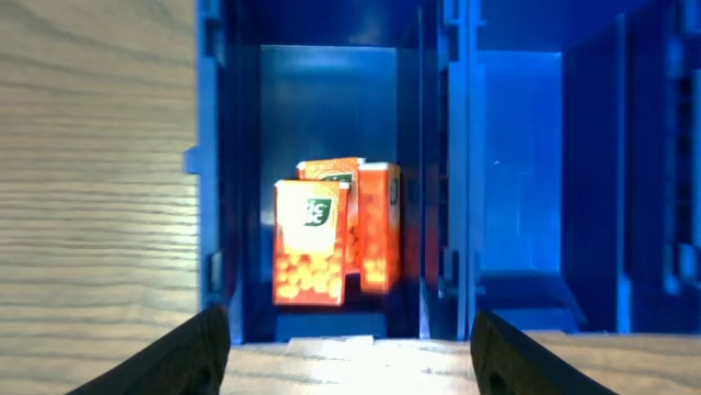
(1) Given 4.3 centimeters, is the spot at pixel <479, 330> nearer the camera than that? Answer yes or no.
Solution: no
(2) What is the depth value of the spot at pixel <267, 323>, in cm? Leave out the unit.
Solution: 17.7
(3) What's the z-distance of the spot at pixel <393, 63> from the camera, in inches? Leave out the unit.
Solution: 8.5
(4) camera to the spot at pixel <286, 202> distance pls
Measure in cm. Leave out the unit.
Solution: 17.5
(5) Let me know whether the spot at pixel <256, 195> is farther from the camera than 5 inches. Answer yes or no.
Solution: yes
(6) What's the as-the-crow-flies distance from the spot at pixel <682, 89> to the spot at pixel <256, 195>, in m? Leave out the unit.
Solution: 0.204
